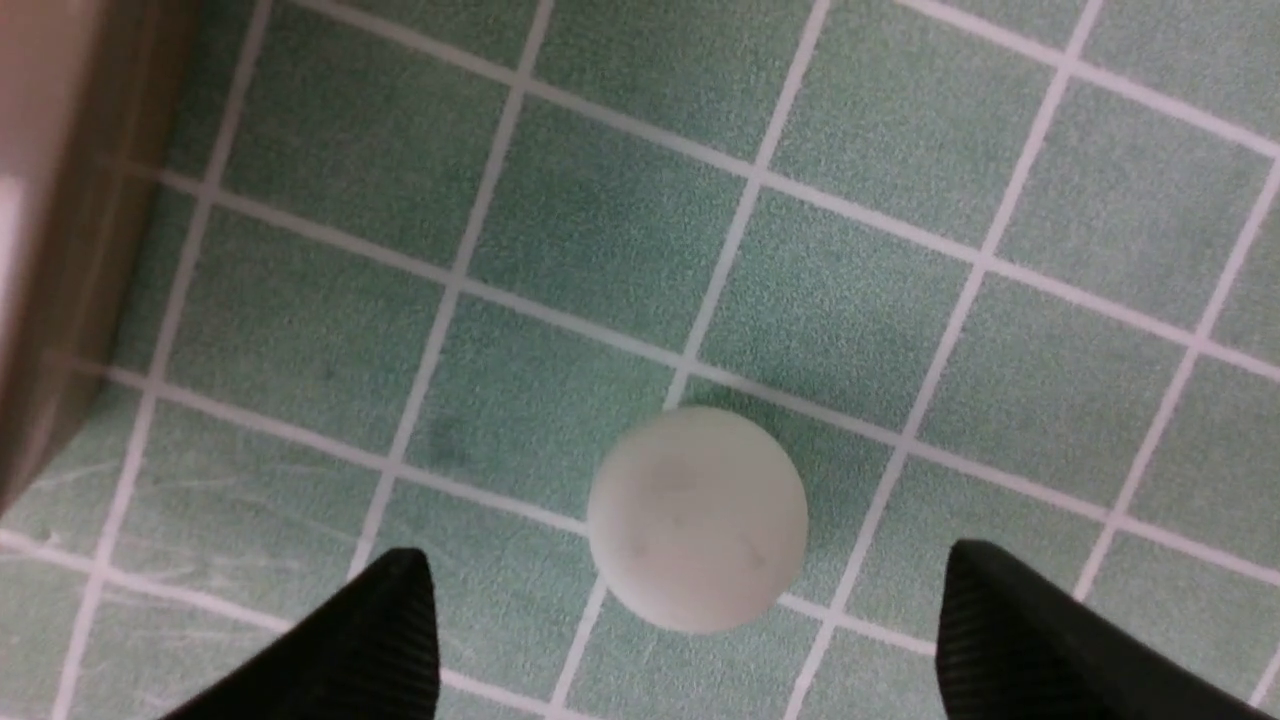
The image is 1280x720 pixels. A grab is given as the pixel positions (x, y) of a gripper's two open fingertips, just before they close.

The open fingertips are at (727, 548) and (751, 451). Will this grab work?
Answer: No

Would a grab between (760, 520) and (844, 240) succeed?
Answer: No

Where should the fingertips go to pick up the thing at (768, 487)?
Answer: [[539, 539], [840, 447]]

